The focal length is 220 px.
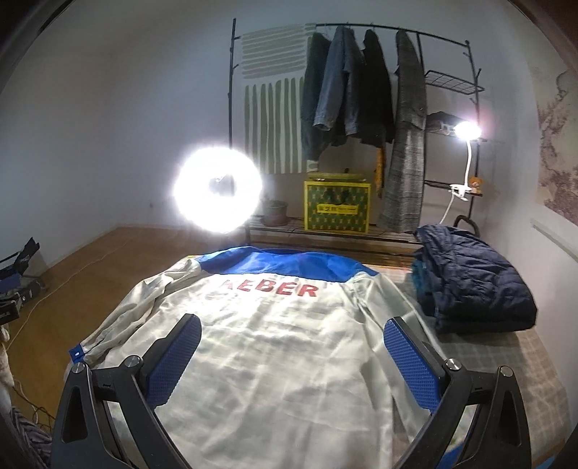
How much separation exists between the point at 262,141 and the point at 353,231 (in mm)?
695

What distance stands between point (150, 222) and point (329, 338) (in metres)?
2.416

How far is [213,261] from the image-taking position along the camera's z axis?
67.2 centimetres

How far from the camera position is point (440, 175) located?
42.82 inches

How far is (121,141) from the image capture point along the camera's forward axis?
1765mm

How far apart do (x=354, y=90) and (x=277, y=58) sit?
521 millimetres

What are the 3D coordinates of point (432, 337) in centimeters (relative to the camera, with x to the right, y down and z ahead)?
(27.7, 17.0, 33.9)

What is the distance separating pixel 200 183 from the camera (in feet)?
2.497

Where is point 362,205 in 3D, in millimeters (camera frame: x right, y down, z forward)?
(372, -223, 1068)

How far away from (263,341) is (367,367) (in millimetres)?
205

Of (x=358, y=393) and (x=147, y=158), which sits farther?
(x=147, y=158)

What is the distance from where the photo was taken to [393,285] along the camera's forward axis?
0.498m

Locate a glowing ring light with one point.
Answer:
(217, 191)

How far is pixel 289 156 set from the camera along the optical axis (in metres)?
1.125

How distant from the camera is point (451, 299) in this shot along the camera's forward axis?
324 mm

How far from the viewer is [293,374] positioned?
33.4cm

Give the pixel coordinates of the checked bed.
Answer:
(505, 361)

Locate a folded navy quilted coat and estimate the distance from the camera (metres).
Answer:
(477, 285), 0.329 metres

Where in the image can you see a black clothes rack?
(421, 52)

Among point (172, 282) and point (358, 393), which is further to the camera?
point (172, 282)
